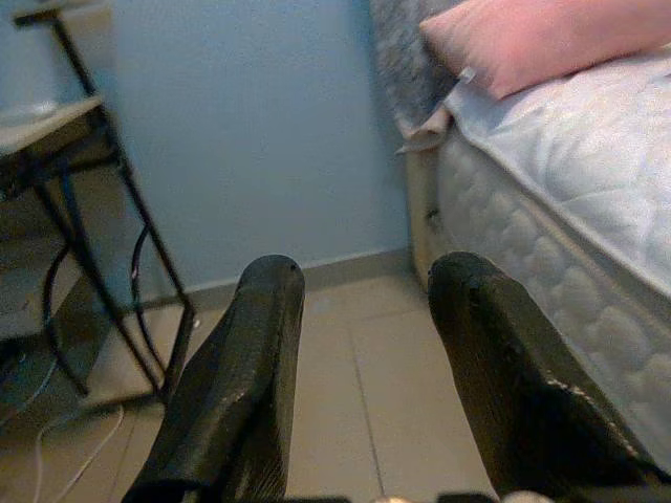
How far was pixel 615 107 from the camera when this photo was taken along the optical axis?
24.19 inches

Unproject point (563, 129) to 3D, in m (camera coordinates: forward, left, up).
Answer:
(0.599, -0.340, 0.181)

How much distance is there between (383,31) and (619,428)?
973 millimetres

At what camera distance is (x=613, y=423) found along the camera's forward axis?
2.29 inches

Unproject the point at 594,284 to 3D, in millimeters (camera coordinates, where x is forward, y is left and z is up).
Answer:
(447, -286, -31)

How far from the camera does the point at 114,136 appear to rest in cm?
105.4

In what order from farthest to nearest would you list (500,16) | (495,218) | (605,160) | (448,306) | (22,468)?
(22,468) → (500,16) → (495,218) → (605,160) → (448,306)

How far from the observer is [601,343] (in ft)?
1.45

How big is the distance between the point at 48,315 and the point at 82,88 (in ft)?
1.79

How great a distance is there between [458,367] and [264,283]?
4.4cm

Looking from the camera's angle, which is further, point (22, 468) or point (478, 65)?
point (22, 468)

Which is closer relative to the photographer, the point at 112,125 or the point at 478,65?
the point at 478,65

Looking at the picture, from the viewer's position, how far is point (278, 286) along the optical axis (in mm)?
80

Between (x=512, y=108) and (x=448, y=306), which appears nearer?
(x=448, y=306)

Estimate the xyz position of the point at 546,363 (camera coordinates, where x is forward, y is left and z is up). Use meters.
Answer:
(0.062, -0.032, -0.016)

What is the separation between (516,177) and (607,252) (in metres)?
0.20

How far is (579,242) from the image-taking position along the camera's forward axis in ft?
1.55

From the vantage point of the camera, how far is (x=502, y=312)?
71mm

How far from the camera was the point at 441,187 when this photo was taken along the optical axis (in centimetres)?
86.6

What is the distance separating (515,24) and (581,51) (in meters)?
0.12

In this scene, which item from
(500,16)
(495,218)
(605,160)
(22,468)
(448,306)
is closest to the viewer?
(448,306)

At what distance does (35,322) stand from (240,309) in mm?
1164

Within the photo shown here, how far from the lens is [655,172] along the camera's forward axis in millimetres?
466
